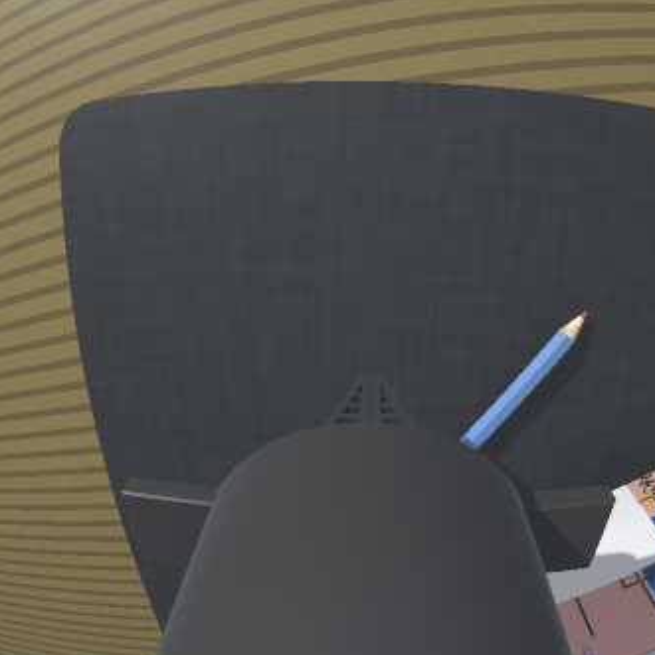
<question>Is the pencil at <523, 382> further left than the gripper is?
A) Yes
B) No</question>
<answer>B) No</answer>
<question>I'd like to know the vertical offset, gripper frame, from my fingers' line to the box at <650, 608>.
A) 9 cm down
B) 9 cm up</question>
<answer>A) 9 cm down</answer>
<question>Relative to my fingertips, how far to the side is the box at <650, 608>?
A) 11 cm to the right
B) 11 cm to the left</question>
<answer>A) 11 cm to the right</answer>
